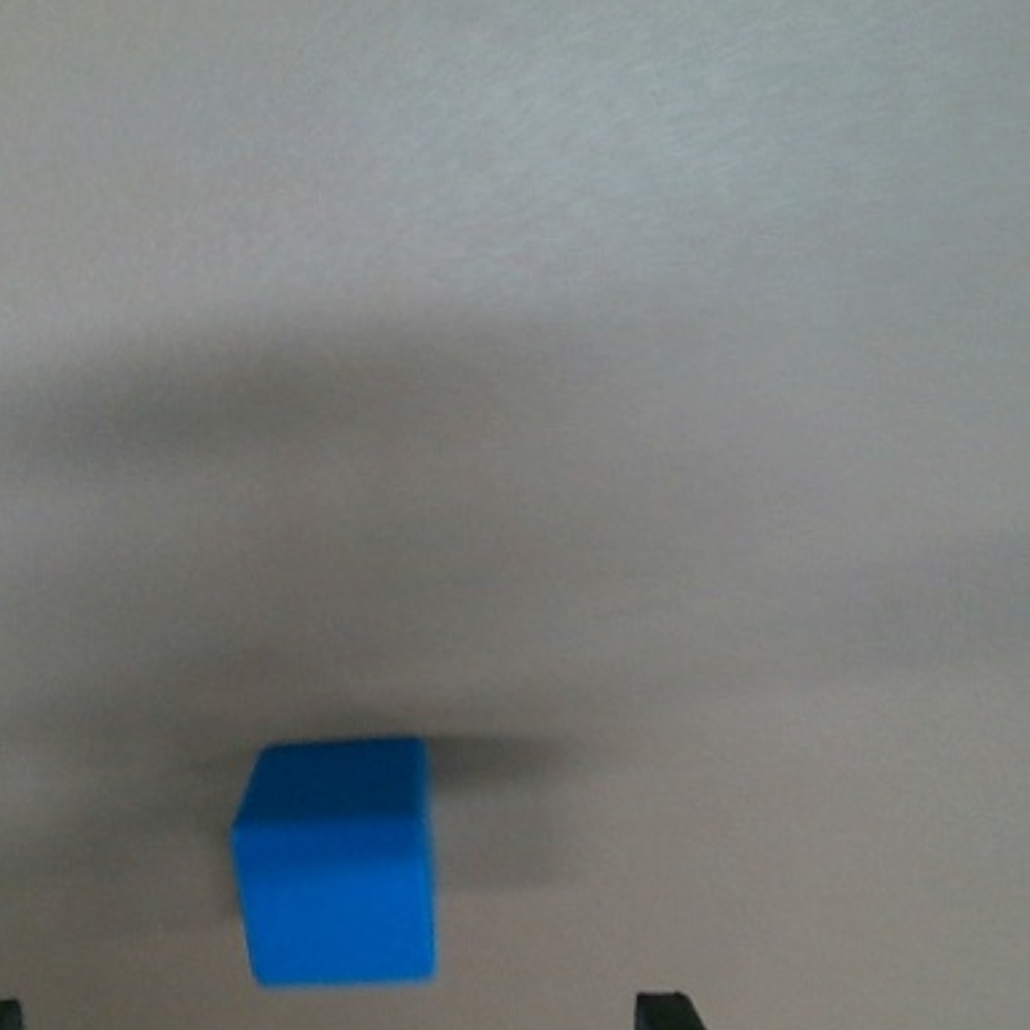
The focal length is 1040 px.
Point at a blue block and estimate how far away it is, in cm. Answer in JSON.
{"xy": [330, 830], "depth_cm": 26.3}
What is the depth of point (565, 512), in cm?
28.1
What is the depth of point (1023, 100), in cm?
24.4
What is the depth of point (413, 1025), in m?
0.34
